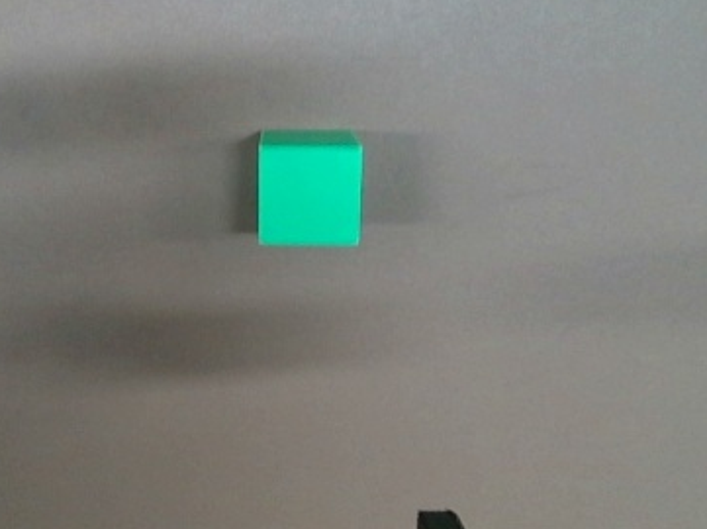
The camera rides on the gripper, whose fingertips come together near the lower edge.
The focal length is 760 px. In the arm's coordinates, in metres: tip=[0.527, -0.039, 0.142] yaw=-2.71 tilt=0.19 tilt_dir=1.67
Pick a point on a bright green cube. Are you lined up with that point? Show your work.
Bright green cube: pixel (308, 167)
Where the gripper would land: (238, 291)
Offset right in the picture: about 0.026 m
Offset up in the picture: about 0.056 m
Picture right, in the arm's axes = (cos(yaw), sin(yaw)) = (cos(-2.71), sin(-2.71)) = (-0.908, -0.418)
Picture up, in the arm's axes = (-sin(yaw), cos(yaw)) = (0.418, -0.908)
Move = offset right * picture right + offset up * picture up = 0.026 * (-0.908, -0.418) + 0.056 * (0.418, -0.908) = (0.000, -0.062) m
Target = tip + move = (0.527, -0.039) + (0.000, -0.062) = (0.527, -0.101) m
Distance to move = sqrt(0.000^2 + (-0.062)^2) = 0.062 m
Lined up (within 0.02 m)? 0.062 >= 0.02, so no
